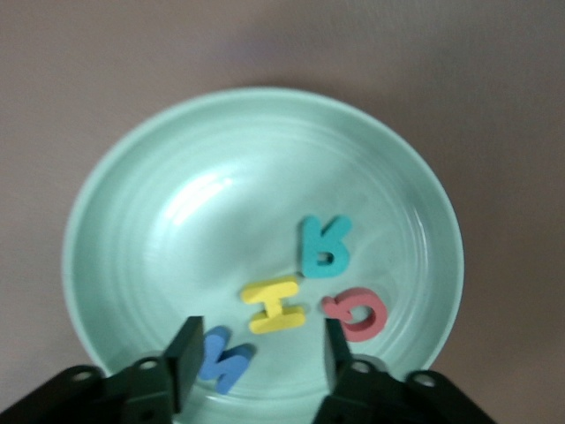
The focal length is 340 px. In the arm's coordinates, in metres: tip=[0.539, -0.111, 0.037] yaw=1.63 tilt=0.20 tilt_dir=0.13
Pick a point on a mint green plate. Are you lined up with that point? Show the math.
Mint green plate: at (187, 215)
Going straight down, the gripper lands at: (266, 311)
Offset right in the picture ≈ -0.041 m
Offset up in the picture ≈ 0.055 m
Picture right, in the arm's axes = (cos(yaw), sin(yaw)) = (cos(1.63), sin(1.63)) = (-0.059, 0.998)
Picture up, in the arm's axes = (-sin(yaw), cos(yaw)) = (-0.998, -0.059)
Move = offset right × picture right + offset up × picture up = -0.041 × (-0.059, 0.998) + 0.055 × (-0.998, -0.059) = (-0.052, -0.044) m
New position = tip + move = (0.539, -0.111) + (-0.052, -0.044) = (0.487, -0.155) m
Length of the move = √((-0.052)² + (-0.044)²) = 0.068 m
Lined up (within 0.02 m)? 0.068 ≥ 0.02, so no
